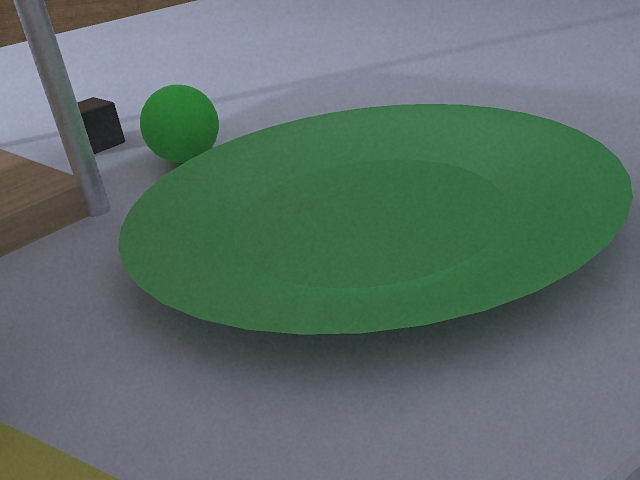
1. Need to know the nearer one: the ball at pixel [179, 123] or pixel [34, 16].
Pixel [34, 16]
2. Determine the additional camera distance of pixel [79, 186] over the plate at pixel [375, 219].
1.7in
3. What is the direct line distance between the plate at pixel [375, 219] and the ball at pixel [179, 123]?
4.8in
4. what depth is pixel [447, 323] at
7.8in
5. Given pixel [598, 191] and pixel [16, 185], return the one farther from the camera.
Pixel [16, 185]
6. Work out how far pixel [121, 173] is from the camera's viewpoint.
13.7in
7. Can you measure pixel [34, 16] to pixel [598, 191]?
8.8in
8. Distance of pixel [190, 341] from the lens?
8.2in
